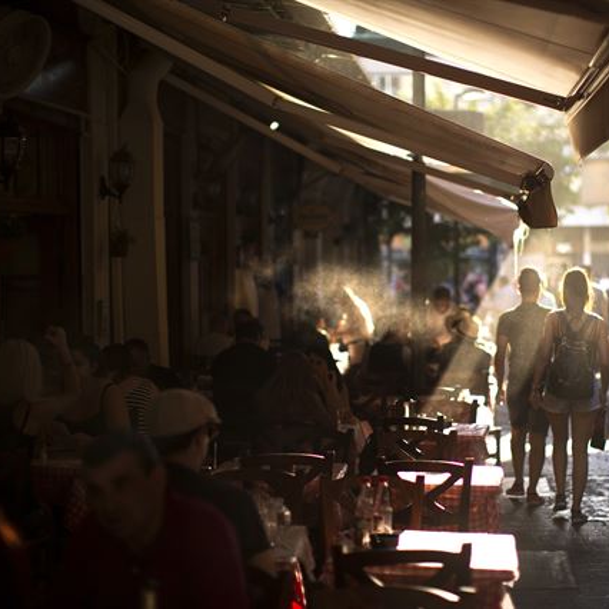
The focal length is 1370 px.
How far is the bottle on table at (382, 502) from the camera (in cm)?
627.0
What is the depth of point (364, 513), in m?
6.109
